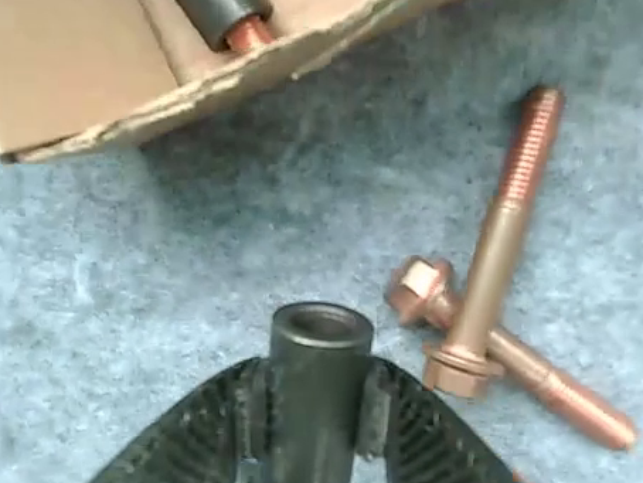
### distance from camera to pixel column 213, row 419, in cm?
10.0 cm.

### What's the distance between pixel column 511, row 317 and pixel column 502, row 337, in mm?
9 mm.

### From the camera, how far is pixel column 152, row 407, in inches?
7.5 in.

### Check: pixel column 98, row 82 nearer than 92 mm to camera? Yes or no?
No.

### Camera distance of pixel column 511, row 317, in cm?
16.5 cm.

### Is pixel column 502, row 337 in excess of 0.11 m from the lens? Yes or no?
Yes.

